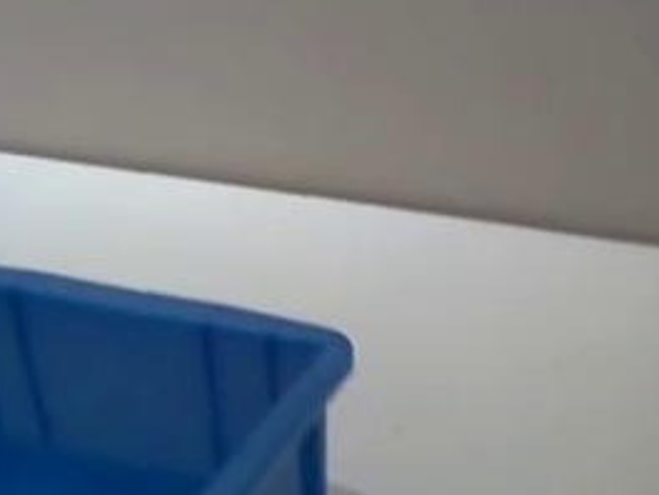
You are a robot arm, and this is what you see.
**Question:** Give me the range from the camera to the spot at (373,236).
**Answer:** 21.9 in

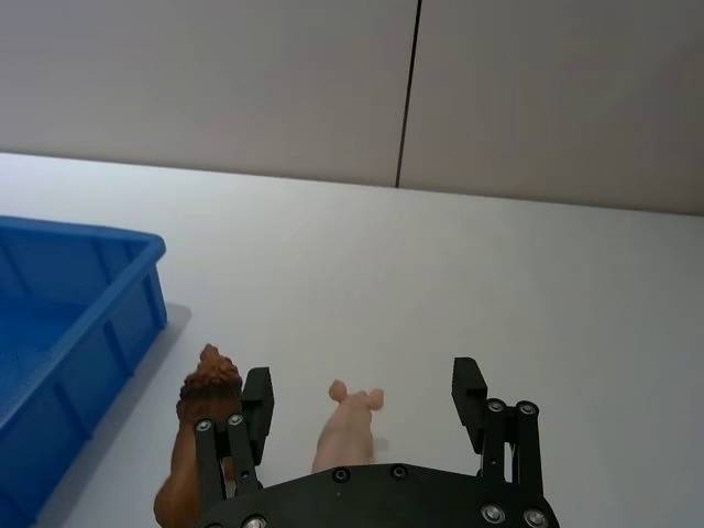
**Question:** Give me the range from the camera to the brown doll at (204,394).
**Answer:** 8.2 in

